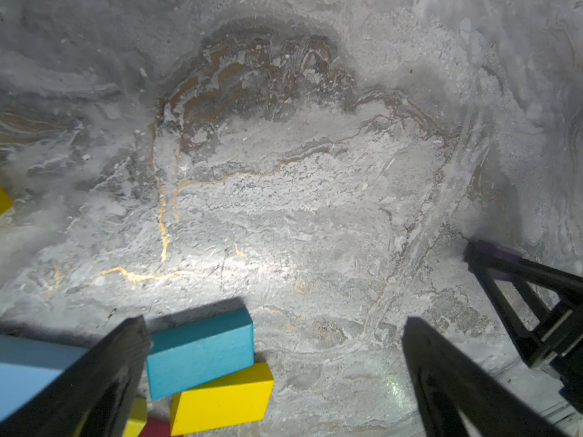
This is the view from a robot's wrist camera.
Sideways adjustment for the rectangular teal wooden block seen at (203, 349)? Tell me briefly.
Answer: Estimate: 4 cm left.
Relative to my gripper, is the yellow block seen at (227, 402) on the left or the right? Tell me briefly.
Answer: The answer is left.
2 cm forward along the gripper axis — would that still leave it short of the rectangular teal wooden block seen at (203, 349)? (Y/N)
Answer: Y.
